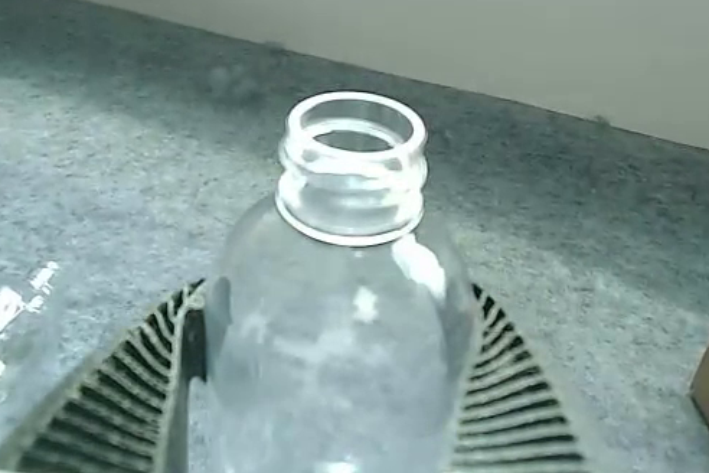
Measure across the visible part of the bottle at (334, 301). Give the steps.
Actual span: about 4.3 cm
Edge pixels: (206, 301), (473, 301)
Span in the image = 473 - 206 = 267 px
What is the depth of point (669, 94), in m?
0.42
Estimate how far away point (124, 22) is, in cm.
55.1
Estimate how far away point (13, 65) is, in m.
0.48
